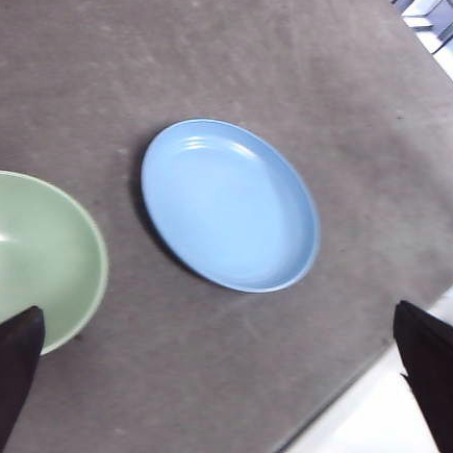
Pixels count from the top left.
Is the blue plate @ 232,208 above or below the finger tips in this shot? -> Above.
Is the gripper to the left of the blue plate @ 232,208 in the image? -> Yep.
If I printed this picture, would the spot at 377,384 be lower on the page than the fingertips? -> Yep.
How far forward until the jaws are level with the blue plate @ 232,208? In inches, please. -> 14.1 inches.
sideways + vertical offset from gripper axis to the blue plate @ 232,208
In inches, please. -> Right 0.4 inches, down 4.2 inches.
